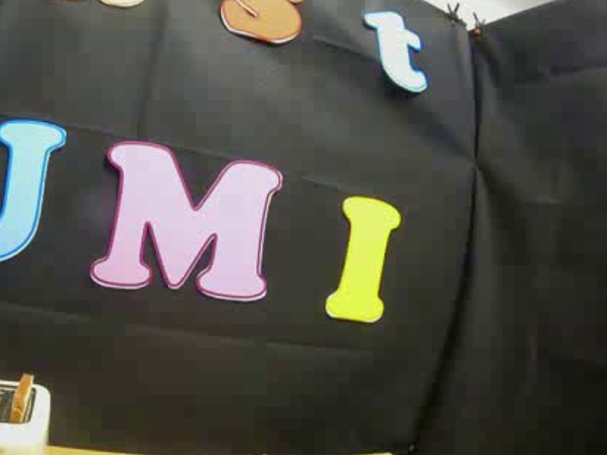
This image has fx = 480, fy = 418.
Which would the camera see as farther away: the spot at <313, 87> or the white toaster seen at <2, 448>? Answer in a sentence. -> Depth comparison of the spot at <313, 87> and the white toaster seen at <2, 448>: the farther is the spot at <313, 87>.
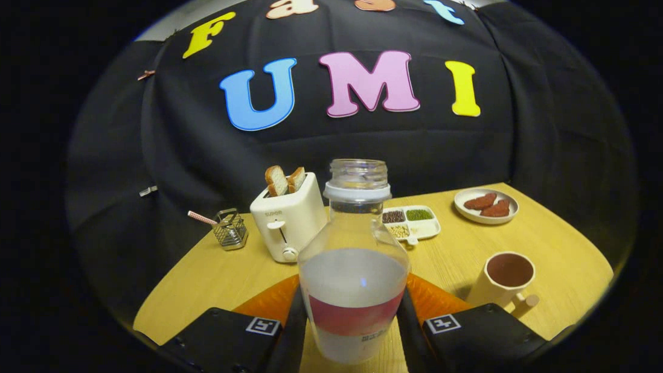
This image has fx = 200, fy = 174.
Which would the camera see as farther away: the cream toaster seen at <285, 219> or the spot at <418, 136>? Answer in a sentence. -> Depth comparison of the cream toaster seen at <285, 219> and the spot at <418, 136>: the farther is the spot at <418, 136>.
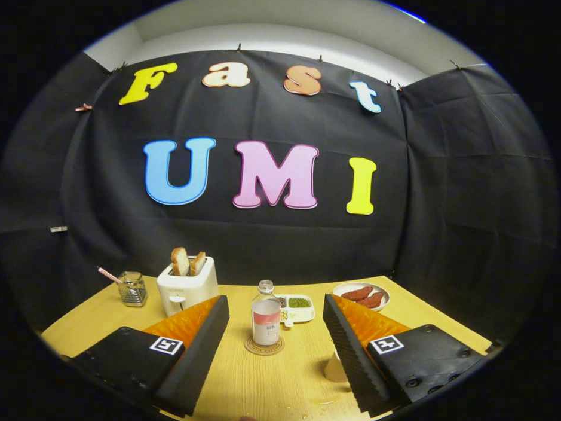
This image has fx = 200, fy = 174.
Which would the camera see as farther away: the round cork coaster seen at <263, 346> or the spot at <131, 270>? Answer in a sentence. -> Depth comparison of the round cork coaster seen at <263, 346> and the spot at <131, 270>: the farther is the spot at <131, 270>.
